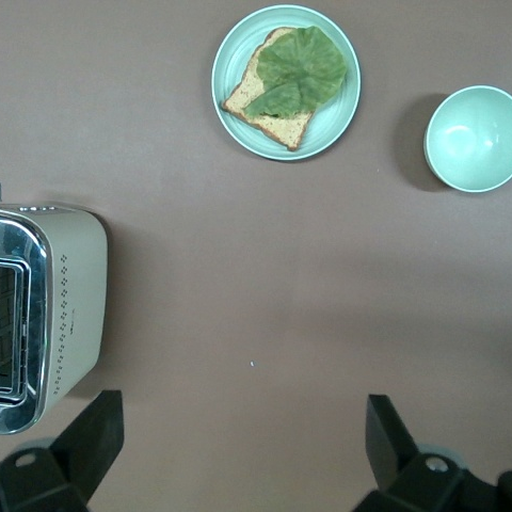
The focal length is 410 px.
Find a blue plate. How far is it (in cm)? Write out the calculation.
Location: (333, 117)
Edge pixels: (211, 82), (360, 82)
Span in the image = 360 − 211 = 149 px
Physical span ≈ 19.9 cm
Depth = focal length × physical span / span in the image = 410 × 19.9 / 149 = 54.8 cm
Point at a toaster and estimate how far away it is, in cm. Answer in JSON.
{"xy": [29, 260], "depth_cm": 42.5}
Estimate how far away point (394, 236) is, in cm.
60.1
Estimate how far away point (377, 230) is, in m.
0.60
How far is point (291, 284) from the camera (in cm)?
61.0
